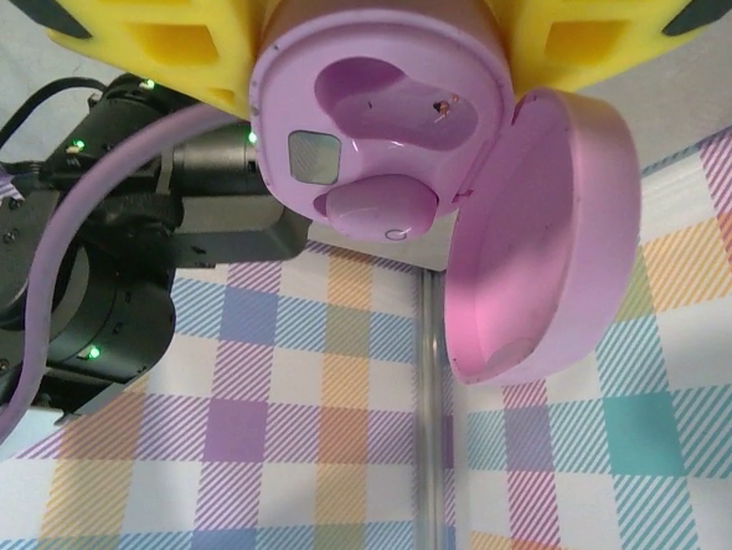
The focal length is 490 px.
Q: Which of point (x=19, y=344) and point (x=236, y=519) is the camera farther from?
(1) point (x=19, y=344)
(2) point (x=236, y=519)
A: 2
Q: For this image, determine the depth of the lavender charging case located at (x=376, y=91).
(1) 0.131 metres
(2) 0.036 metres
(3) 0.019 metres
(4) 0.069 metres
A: 4
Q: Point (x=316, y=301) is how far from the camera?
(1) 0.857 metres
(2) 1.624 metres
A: 1
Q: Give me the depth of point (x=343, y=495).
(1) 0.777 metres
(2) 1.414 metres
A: 1
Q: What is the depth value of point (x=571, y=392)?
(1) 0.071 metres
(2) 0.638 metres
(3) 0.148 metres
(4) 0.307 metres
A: 2
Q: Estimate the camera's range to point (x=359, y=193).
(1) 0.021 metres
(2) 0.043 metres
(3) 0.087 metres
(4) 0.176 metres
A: 3
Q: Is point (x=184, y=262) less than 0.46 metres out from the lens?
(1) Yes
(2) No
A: 1
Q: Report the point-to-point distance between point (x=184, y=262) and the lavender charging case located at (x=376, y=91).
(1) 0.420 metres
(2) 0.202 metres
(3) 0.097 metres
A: 2
